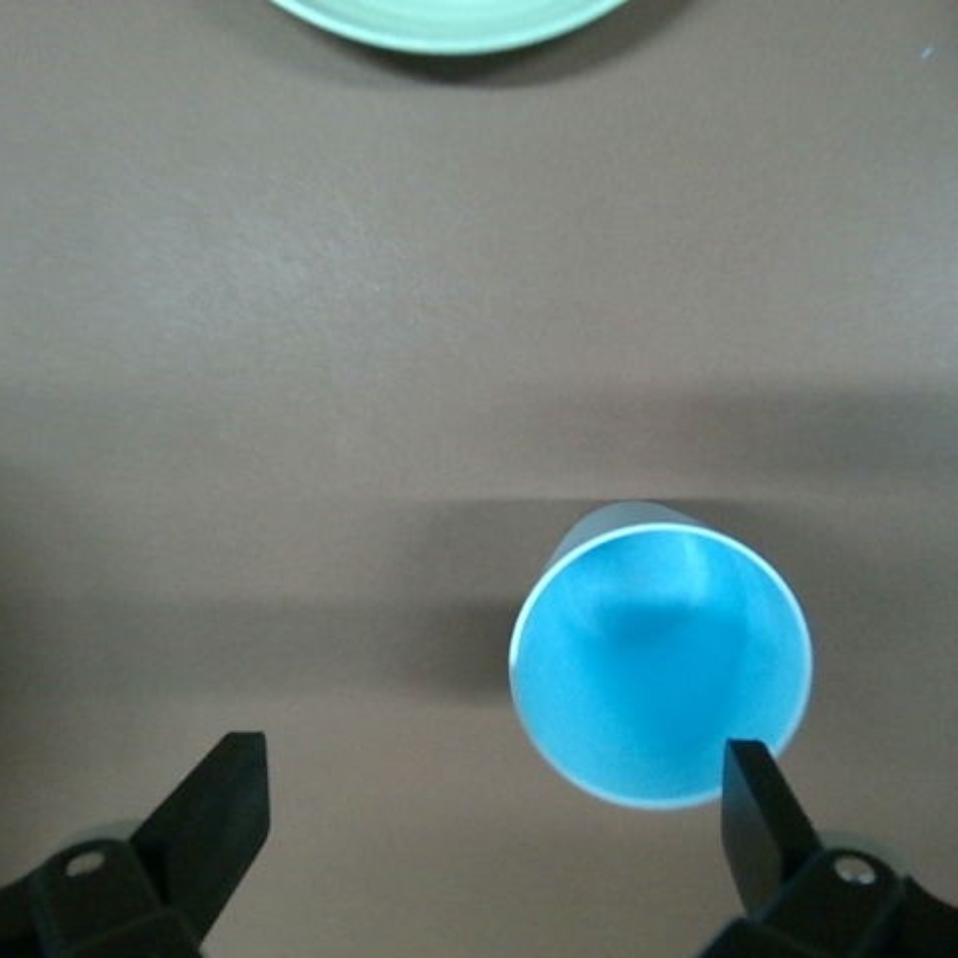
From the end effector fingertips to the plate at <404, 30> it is 0.212 meters.
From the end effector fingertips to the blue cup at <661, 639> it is 0.126 meters.
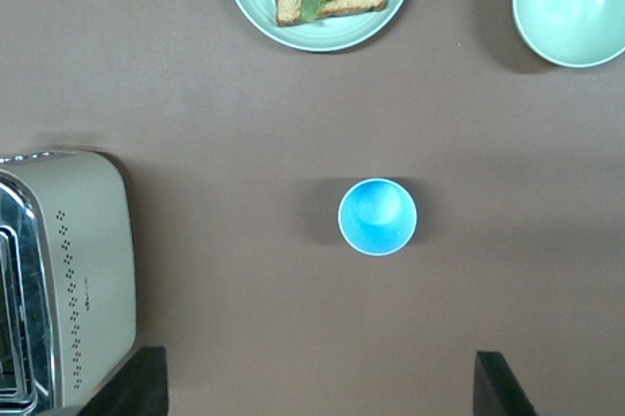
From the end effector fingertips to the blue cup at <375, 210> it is 0.427 meters.
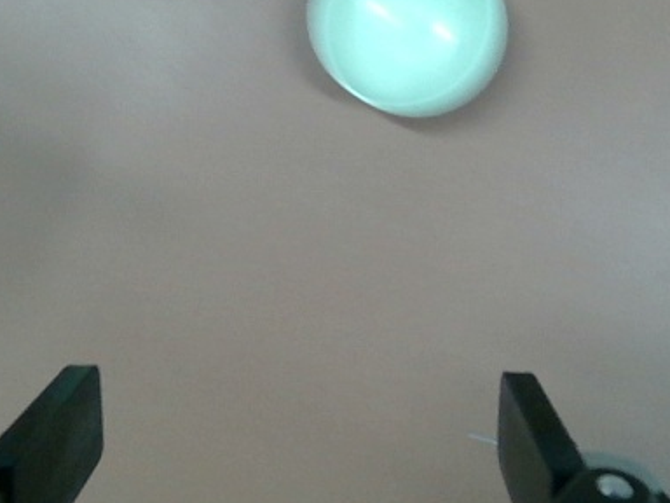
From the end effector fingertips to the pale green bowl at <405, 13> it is 0.421 meters.
